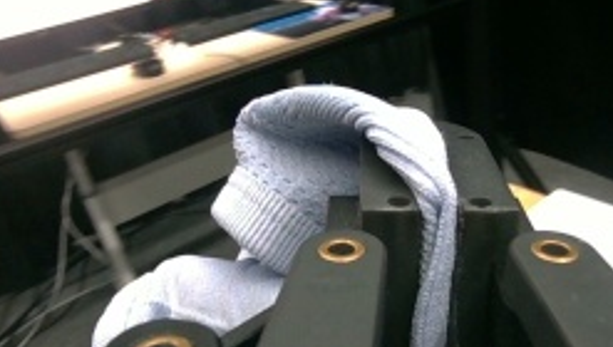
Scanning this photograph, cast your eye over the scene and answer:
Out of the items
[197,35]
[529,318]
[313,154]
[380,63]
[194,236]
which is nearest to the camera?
[529,318]

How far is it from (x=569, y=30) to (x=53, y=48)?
1.374 m

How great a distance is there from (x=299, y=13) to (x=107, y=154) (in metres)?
0.727

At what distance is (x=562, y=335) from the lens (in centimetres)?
5.8

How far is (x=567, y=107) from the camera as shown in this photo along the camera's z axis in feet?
4.669

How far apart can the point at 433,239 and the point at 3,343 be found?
1.967 m

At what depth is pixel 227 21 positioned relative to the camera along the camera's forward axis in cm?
166.2

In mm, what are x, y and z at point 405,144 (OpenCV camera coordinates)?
(18, -5, 96)

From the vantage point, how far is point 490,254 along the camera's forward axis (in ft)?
0.271

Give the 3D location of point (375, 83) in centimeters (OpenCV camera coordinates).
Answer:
(35.7, -45.5, 270.2)

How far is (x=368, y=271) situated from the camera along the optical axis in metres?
0.071

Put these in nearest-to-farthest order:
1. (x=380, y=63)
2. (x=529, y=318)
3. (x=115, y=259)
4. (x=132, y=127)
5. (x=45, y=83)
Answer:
(x=529, y=318)
(x=132, y=127)
(x=45, y=83)
(x=115, y=259)
(x=380, y=63)

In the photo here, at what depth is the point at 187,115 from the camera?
184.9 cm

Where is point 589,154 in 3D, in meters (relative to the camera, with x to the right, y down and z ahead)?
(0.790, -0.053, 1.414)

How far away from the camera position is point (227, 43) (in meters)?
1.459

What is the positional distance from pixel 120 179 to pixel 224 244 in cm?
44.8

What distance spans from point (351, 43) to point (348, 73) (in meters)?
1.234

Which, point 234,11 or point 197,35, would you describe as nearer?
point 197,35

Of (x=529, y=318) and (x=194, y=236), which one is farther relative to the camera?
(x=194, y=236)

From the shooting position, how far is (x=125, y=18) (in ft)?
5.380

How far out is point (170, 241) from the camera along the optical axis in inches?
81.95

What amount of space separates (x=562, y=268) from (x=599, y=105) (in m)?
1.481
